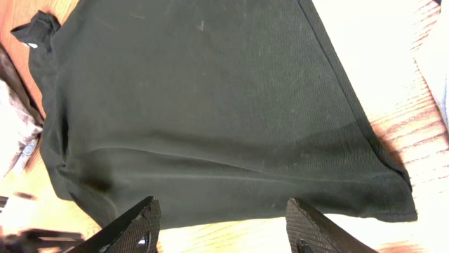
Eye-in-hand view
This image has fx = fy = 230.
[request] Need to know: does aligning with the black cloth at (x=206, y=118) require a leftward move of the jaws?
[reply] yes
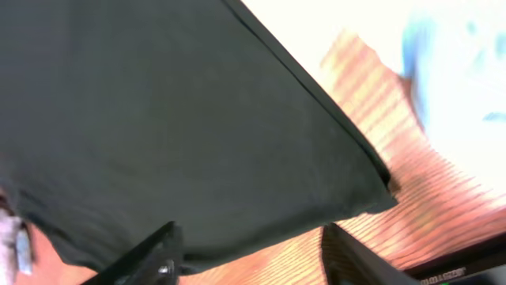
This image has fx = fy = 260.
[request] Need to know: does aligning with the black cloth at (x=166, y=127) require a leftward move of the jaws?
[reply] yes
